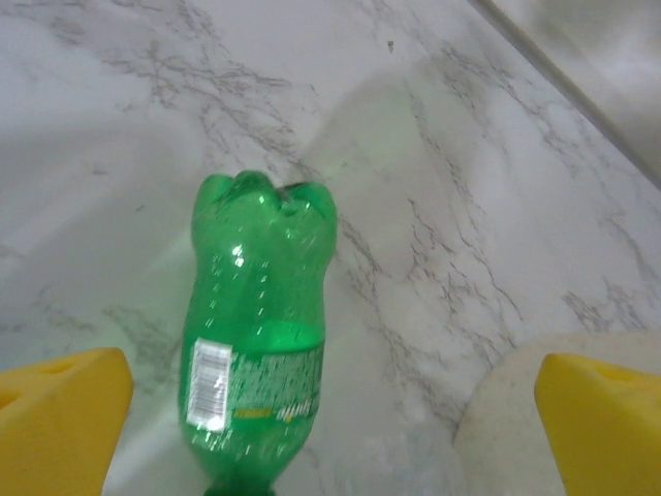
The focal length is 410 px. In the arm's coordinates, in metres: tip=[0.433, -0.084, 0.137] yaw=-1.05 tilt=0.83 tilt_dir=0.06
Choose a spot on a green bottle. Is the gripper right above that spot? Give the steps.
Green bottle: at (259, 342)
Where the gripper would land: (260, 356)
Gap right in the picture ≈ -0.001 m
Gap up in the picture ≈ 0.005 m
Picture right, in the arm's axes = (cos(yaw), sin(yaw)) = (cos(-1.05), sin(-1.05)) = (0.498, -0.867)
Picture up, in the arm's axes = (-sin(yaw), cos(yaw)) = (0.867, 0.498)
Move = gap right * picture right + gap up * picture up = -0.001 * (0.498, -0.867) + 0.005 * (0.867, 0.498) = (0.004, 0.003) m
Target = tip + move = (0.433, -0.084) + (0.004, 0.003) = (0.437, -0.081) m
Length of the move = sqrt(0.004^2 + 0.003^2) = 0.005 m
Lined up (within 0.02 m)? 0.005 < 0.02, so yes
